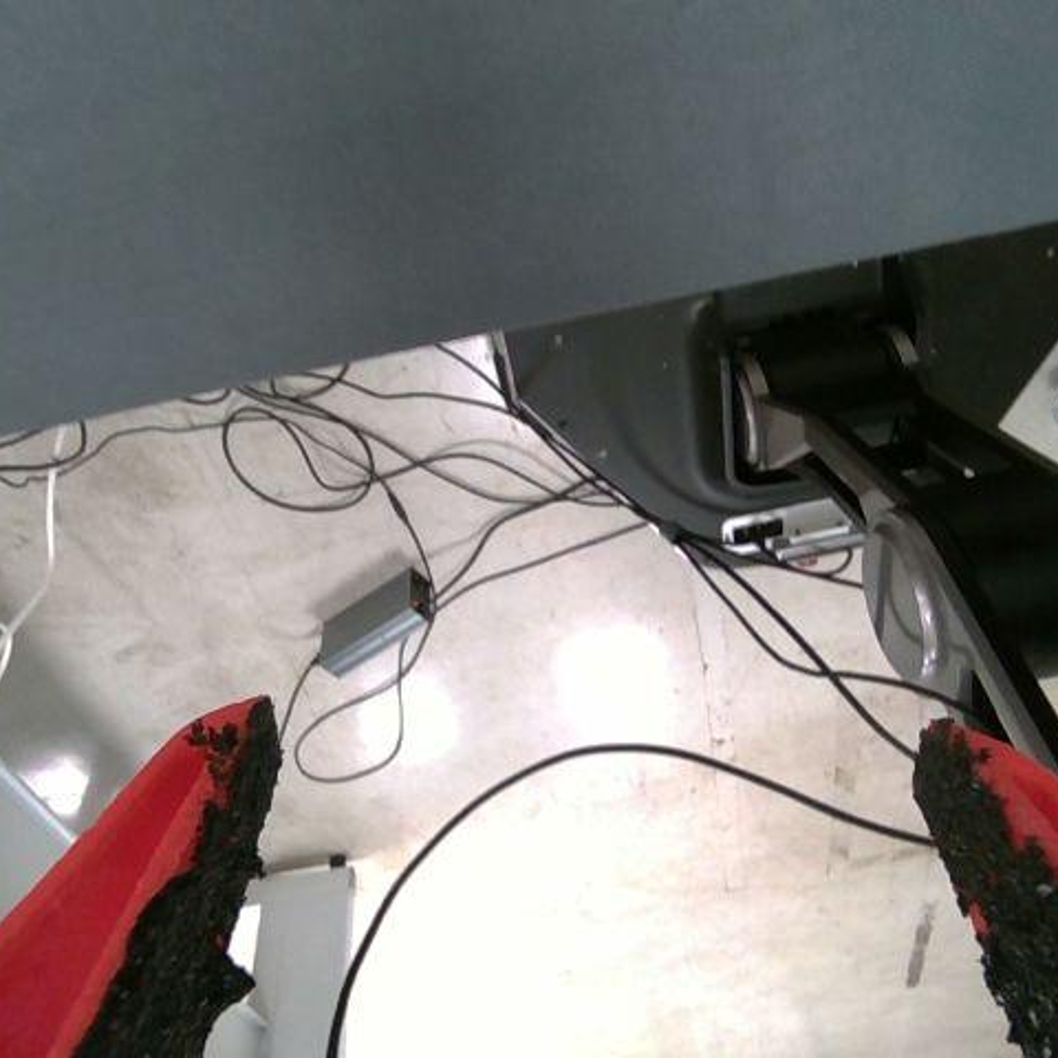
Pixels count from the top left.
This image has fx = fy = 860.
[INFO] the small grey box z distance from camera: 1.51 metres
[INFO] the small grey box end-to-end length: 0.24 metres
